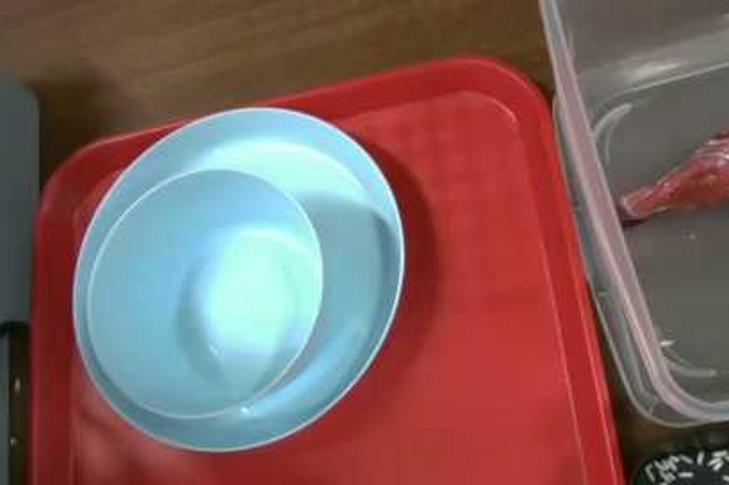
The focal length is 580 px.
The blue plate @ (x=271, y=143) is approximately 0.184 m in width.
The camera's distance to the blue plate @ (x=271, y=143) comes out to 0.321 m.
